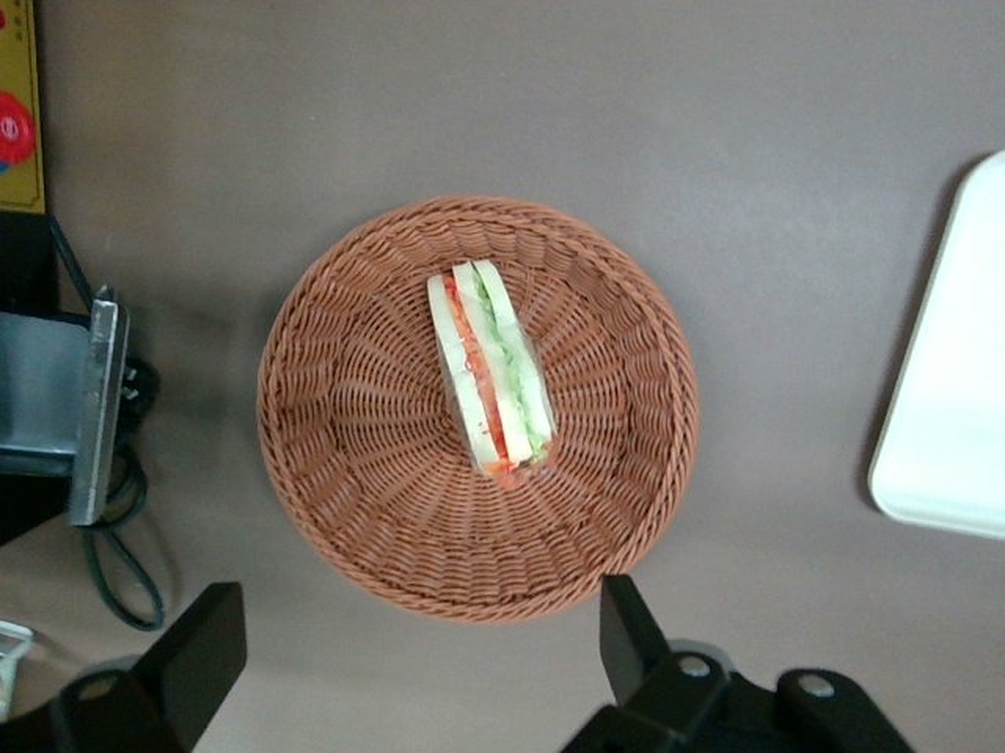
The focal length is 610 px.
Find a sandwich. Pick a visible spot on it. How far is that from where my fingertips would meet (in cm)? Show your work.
Where the fingertips would meet: at (461, 579), depth ~ 16.3 cm
Sandwich: at (493, 375), depth ~ 35.6 cm
Ahead = object depth - fingertip depth = 35.6 - 16.3 = 19.3 cm
Right of the fingertips ~ 0.4 cm
Down from the fingertips ~ -5.8 cm
Straight-line distance = sqrt(ahead**2 + right**2 + down**2) = sqrt(19.3**2 + 0.4**2 + (-5.8)**2) = 20.2 cm
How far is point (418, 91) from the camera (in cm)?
41.3
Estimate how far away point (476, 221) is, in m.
0.379
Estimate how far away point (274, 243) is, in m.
0.439
